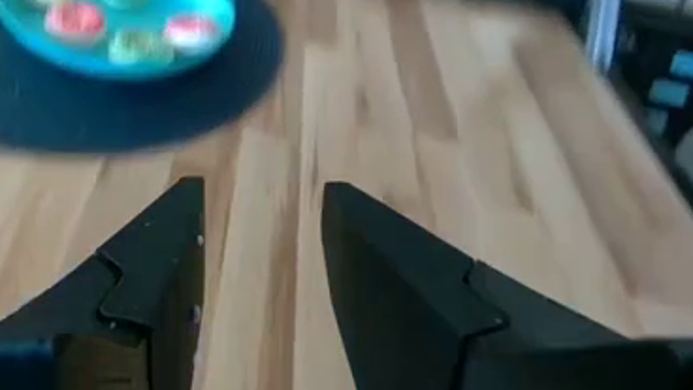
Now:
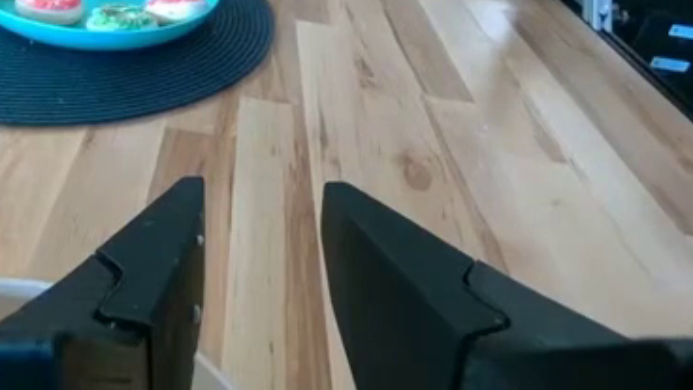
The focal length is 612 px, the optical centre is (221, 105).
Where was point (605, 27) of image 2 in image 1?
[605, 61]
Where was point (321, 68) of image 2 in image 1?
[321, 100]
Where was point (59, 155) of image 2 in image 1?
[78, 185]
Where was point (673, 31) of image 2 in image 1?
[675, 60]
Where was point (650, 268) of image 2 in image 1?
hidden
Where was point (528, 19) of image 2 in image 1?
[530, 50]
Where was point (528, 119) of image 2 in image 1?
[508, 163]
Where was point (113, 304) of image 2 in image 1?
on the gripper
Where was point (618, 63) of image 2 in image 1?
[609, 102]
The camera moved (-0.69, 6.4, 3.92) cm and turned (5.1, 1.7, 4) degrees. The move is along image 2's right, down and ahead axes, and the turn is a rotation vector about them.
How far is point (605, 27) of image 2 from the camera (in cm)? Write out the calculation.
Match in image 1: (605, 61)
Lens distortion: small
With the camera's turn undone = (605, 61) rotated by (-5.1, -1.7, -4) degrees = (577, 90)
Shift in y = 90 - 27 = 63 px
Pixels from centre = 90 - 105 = -15 px
Depth = (focal length × move down - pixels from centre × move ahead) / shift = (612 × 6.4 - (-15) × 3.92) / 63 = (3916.8 - (-58.8)) / 63 = 3975.6 / 63 = 63.1 cm
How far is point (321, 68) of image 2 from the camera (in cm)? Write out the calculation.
Match in image 1: (321, 100)
Lens distortion: small
With the camera's turn undone = (321, 100) rotated by (-5.1, -1.7, -4) degrees = (304, 148)
Shift in y = 148 - 68 = 80 px
Pixels from centre = 148 - 105 = 43 px
Depth = (focal length × move down - pixels from centre × move ahead) / shift = (612 × 6.4 - 43 × 3.92) / 80 = (3916.8 - 168.56) / 80 = 3748.24 / 80 = 46.9 cm
